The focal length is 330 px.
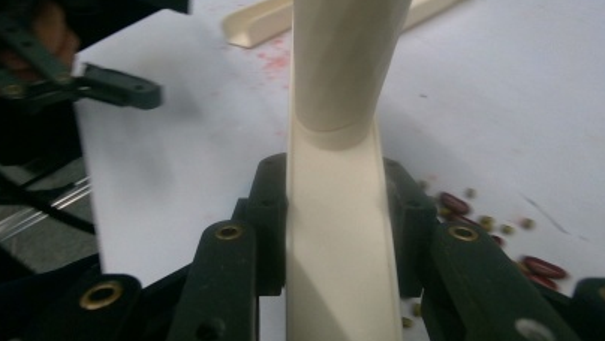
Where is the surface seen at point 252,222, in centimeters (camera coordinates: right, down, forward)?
(-1.2, 1.3, 7.9)

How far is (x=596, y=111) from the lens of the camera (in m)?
0.179

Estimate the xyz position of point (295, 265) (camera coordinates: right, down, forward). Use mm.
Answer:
(-2, 23, 77)

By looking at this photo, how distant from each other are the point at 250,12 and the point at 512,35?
201mm

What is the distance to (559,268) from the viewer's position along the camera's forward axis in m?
0.138

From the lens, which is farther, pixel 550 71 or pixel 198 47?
pixel 198 47

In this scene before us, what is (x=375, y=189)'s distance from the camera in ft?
0.291

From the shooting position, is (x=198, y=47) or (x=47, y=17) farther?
(x=198, y=47)

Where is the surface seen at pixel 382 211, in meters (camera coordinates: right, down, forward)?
(0.021, 0.011, 0.085)

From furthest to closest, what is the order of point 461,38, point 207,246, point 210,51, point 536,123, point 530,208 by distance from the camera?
point 210,51, point 461,38, point 536,123, point 530,208, point 207,246

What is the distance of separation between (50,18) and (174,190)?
13.3cm

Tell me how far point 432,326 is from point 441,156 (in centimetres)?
12.9

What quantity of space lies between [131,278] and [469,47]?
24.9 centimetres

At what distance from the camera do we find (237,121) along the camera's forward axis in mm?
232

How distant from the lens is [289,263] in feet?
0.254

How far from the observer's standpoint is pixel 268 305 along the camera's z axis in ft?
0.505

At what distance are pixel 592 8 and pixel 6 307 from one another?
452mm

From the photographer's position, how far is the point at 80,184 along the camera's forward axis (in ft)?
3.838

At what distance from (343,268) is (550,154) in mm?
155

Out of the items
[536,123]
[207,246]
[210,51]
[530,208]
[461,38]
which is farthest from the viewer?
[210,51]

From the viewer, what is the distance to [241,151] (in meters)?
0.215

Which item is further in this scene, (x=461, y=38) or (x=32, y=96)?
(x=461, y=38)

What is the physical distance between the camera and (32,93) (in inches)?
6.49
